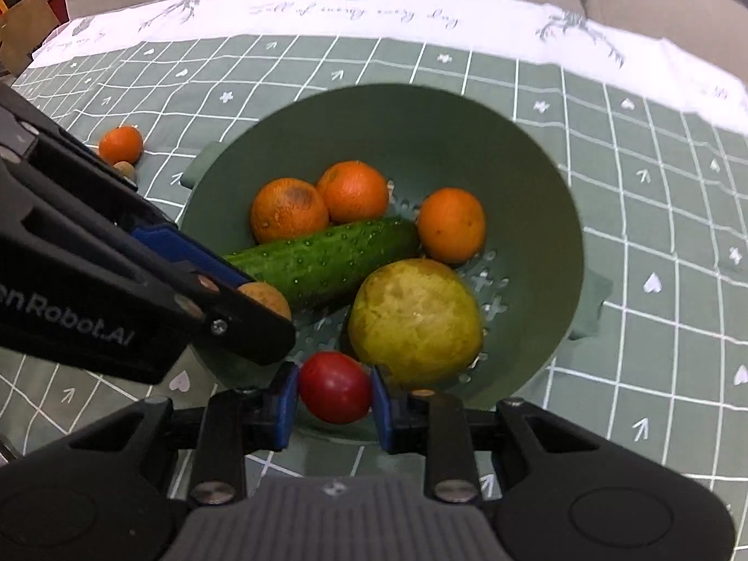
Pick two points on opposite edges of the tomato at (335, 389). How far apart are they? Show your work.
Real size ~ 2.6 cm
Opposite edges: (335, 351), (335, 424)
Size in the image = 424 - 351 = 73 px
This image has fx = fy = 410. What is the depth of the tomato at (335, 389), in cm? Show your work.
Depth = focal length * real size / size in the image = 410 * 2.6 / 73 = 14.6 cm
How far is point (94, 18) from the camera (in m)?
0.601
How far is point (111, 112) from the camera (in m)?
0.401
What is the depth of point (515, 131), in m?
0.198
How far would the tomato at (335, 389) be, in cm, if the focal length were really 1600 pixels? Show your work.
Depth = focal length * real size / size in the image = 1600 * 2.6 / 73 = 57.0 cm
